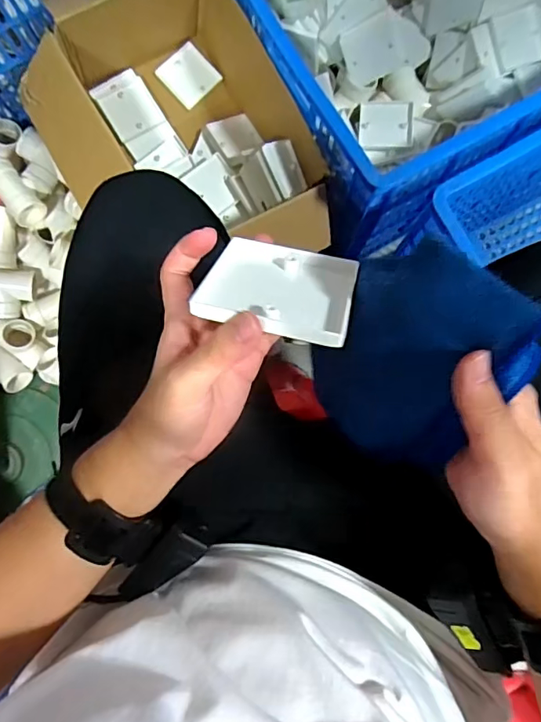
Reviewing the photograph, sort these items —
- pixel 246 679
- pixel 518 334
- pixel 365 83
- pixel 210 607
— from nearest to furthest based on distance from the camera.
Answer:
pixel 518 334
pixel 246 679
pixel 210 607
pixel 365 83

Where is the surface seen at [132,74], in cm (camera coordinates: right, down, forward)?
(-22.7, -47.3, 82.8)

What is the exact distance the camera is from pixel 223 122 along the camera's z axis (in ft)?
2.782

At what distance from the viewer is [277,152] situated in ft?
2.497

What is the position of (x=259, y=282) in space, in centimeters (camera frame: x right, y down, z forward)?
(-0.6, -4.8, 30.7)

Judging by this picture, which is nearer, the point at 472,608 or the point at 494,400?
the point at 494,400

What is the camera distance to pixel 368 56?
2.578 feet

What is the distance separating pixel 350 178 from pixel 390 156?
4.52 inches

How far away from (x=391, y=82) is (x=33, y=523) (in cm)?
83.2

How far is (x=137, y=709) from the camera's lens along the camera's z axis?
0.240 meters

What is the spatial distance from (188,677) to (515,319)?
0.813ft

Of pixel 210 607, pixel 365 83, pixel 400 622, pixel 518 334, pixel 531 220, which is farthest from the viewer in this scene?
pixel 531 220

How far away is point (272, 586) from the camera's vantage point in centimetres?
32.3

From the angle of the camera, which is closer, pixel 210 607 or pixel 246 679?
pixel 246 679

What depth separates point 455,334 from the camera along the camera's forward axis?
10.10 inches

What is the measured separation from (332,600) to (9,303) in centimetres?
80.7

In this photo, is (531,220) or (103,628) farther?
(531,220)

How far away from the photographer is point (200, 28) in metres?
0.811

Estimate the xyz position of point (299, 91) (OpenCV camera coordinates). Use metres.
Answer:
(0.040, -0.370, 0.691)

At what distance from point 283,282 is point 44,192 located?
0.723m

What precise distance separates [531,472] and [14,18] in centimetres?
90.8

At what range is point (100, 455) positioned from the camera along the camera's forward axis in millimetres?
313

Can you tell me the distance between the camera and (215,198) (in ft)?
2.727
